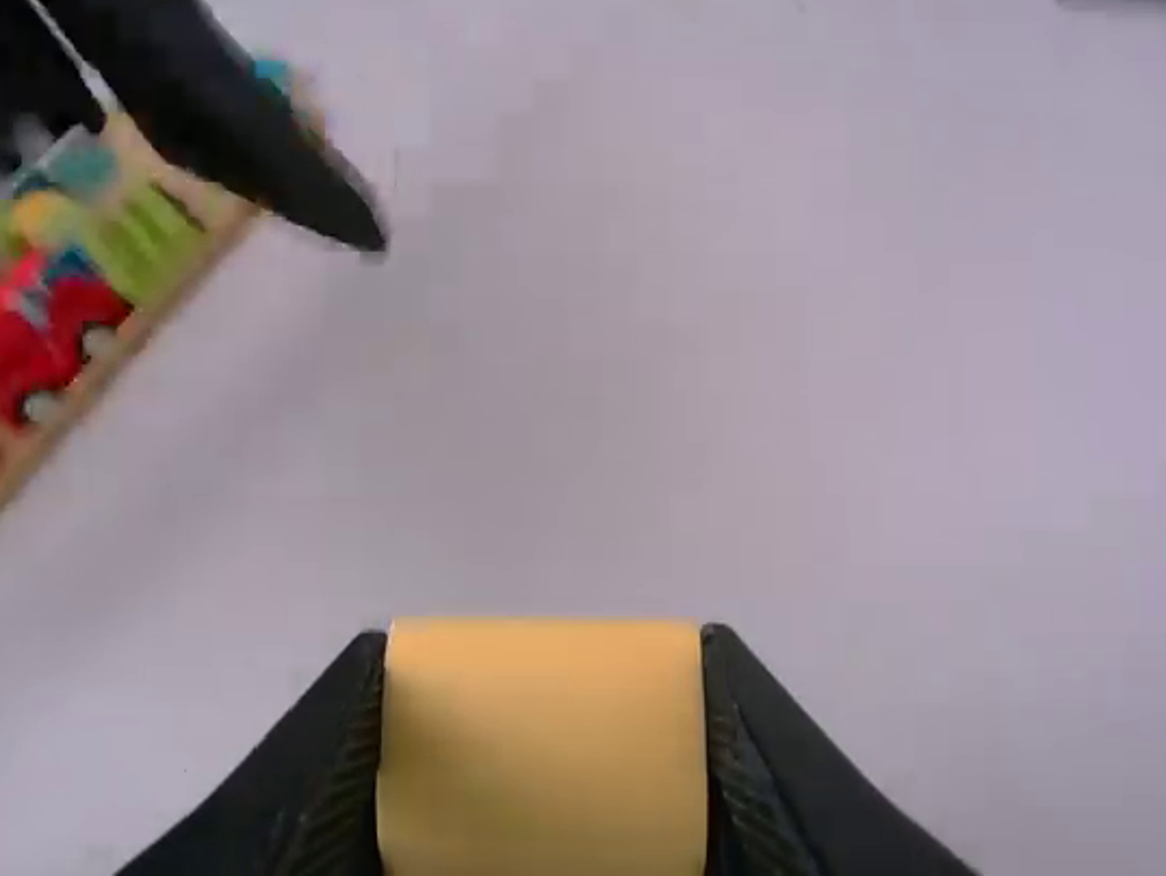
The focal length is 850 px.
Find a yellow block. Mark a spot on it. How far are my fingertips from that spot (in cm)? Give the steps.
Where the fingertips would meet: at (541, 677), depth ≈ 9.5 cm
Yellow block: at (545, 744), depth ≈ 8.0 cm
Ahead = object depth - fingertip depth = 8.0 - 9.5 = -1.5 cm
Right of the fingertips ≈ 0.0 cm
Down from the fingertips ≈ 0.1 cm
Total distance = sqrt(ahead^2 + right^2 + down^2) = sqrt((-1.5)^2 + 0.0^2 + 0.1^2) = 1.5 cm
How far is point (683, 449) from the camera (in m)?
0.278
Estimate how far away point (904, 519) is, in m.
0.233
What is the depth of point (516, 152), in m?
0.399
